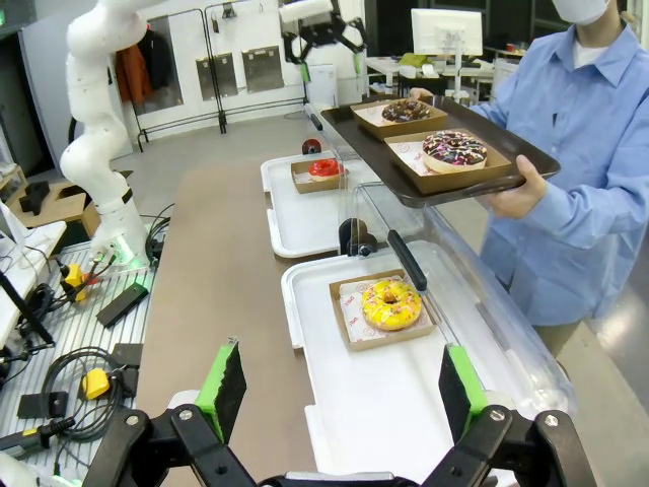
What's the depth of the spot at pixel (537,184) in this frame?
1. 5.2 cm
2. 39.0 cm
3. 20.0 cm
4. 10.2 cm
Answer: 2
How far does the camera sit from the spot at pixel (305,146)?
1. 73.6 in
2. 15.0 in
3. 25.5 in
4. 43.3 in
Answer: 4
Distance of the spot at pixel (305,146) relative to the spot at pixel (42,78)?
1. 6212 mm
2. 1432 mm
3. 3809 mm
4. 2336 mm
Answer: 3
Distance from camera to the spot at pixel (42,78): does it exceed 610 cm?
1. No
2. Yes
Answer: 1
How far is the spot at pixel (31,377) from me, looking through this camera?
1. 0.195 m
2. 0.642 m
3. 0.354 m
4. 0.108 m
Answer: 2
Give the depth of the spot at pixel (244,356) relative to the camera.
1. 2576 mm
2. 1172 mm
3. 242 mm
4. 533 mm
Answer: 4
